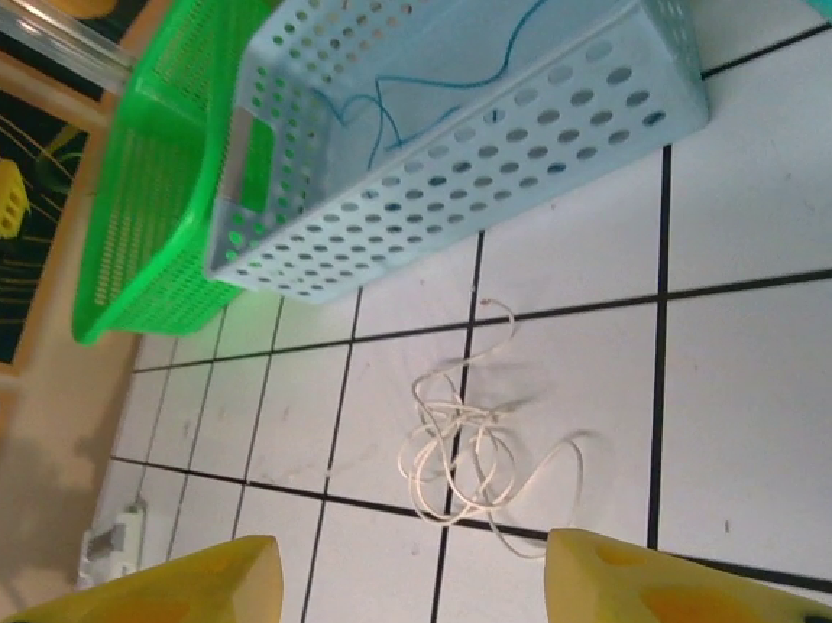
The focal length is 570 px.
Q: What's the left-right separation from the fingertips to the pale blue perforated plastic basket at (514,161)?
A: 4.9 cm to the right
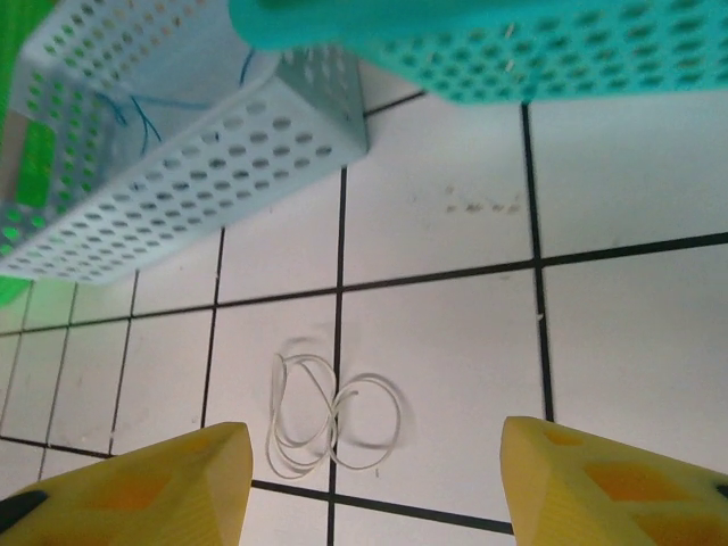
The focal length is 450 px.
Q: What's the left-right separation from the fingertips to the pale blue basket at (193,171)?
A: 9.0 cm to the left
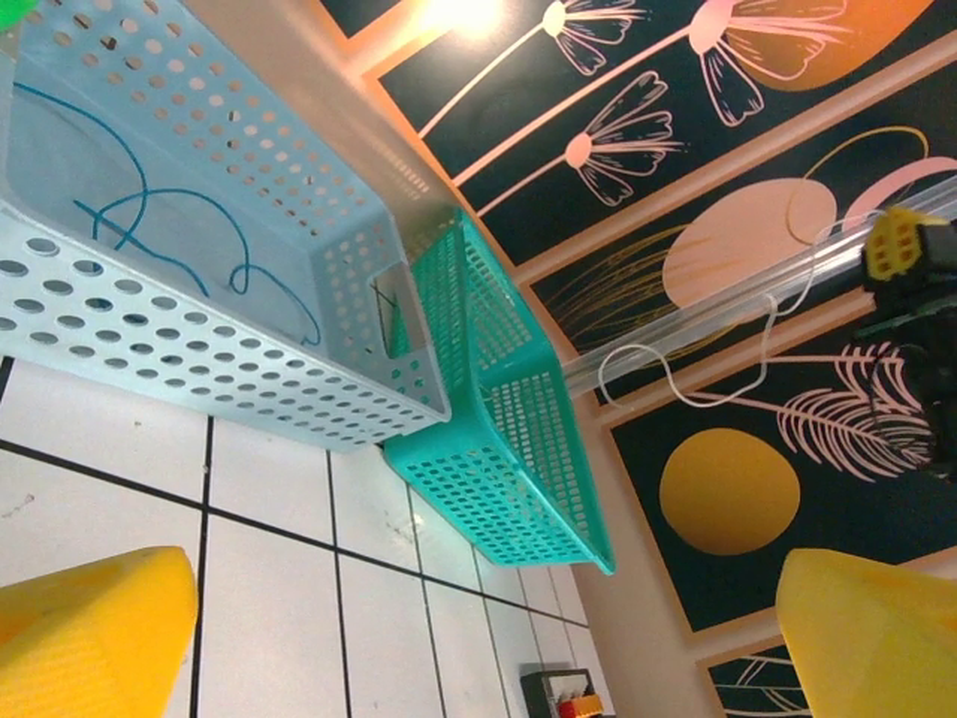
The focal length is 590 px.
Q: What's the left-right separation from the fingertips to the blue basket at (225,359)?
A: 11.7 cm to the left
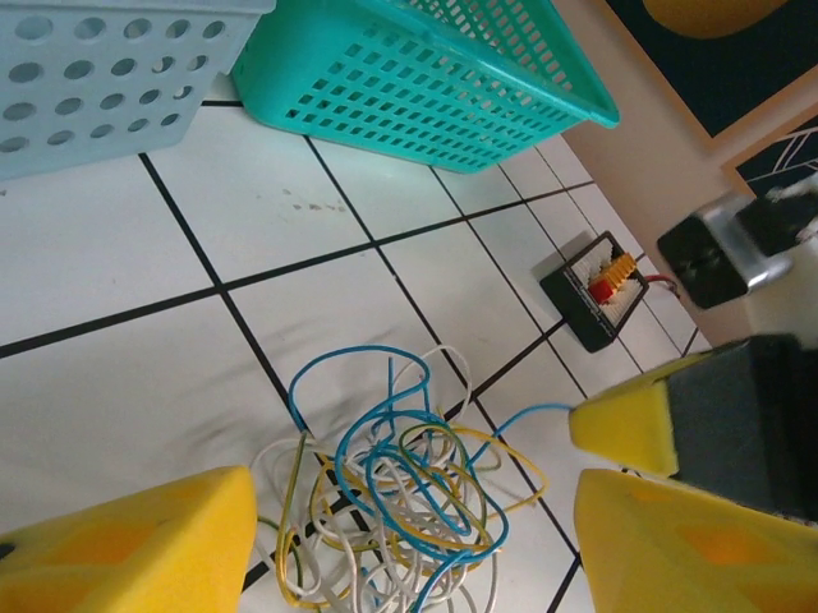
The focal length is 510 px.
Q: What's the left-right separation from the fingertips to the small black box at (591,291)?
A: 13.9 cm to the right
